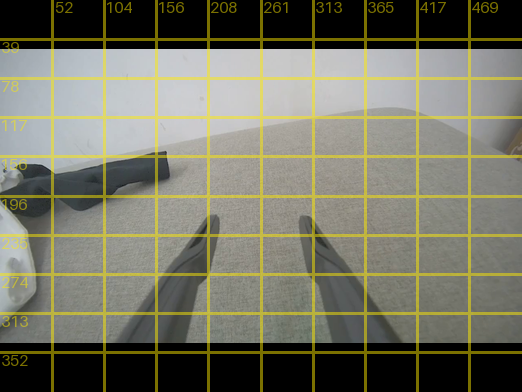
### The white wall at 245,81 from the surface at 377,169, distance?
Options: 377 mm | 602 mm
377 mm

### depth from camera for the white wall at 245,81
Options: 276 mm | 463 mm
463 mm

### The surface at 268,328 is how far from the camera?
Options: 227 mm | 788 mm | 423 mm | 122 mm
122 mm

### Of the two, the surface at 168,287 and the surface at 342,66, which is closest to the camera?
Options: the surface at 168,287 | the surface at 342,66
the surface at 168,287

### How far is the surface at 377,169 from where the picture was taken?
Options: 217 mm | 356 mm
217 mm

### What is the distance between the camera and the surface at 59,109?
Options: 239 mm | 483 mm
483 mm

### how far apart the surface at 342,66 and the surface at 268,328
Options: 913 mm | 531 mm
531 mm

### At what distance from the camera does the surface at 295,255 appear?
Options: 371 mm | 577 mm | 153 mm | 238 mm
153 mm

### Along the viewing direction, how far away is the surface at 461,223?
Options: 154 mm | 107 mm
154 mm

